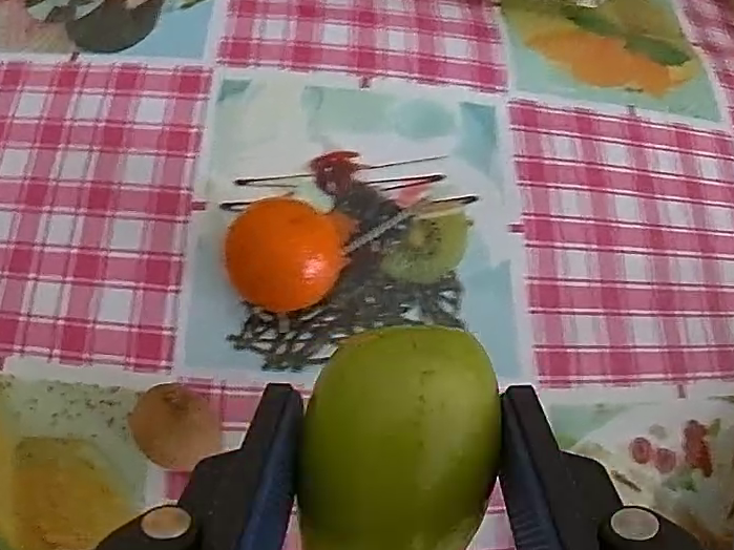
Q: Suppose the green mango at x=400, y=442 leans over sideways onto the orange at x=284, y=252. Which side of the green mango should be propped, left or right, camera's view?
A) right B) left
A: B
Q: To crop this photo so the green mango stays in but the orange at x=284, y=252 is cut off, which side should I trim from, left or right?
A) right B) left
A: B
Q: Ranked by vertical place in the image, with rank 1 nearest the top edge, which of the green mango or the orange at x=284, y=252 has the higher-numbered rank?
A) the green mango B) the orange
A: A
Q: If a depth image from this camera shows near things brighter, would the orange at x=284, y=252 appear brighter than the green mango?
A) no B) yes
A: A
